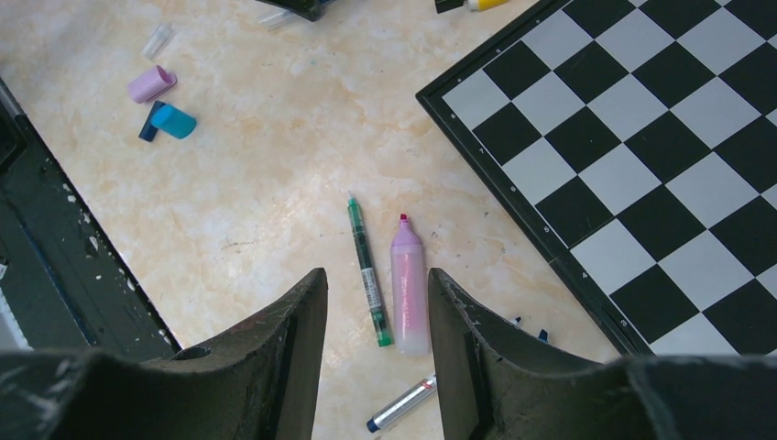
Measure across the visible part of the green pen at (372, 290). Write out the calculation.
Actual span ≈ 11.7 cm
Opposite edges: (349, 198), (386, 345)
Apparent span = √((386 - 349)² + (345 - 198)²) = 152 px
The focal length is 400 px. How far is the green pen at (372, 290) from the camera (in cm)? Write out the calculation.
Distance from the camera = focal length × actual span / apparent span = 400 × 11.7 / 152 = 30.8 cm
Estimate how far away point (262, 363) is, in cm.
6.8
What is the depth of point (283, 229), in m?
0.337
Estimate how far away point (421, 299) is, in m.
0.285
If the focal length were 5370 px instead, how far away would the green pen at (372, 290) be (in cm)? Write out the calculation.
Distance from the camera = focal length × actual span / apparent span = 5370 × 11.7 / 152 = 413.3 cm
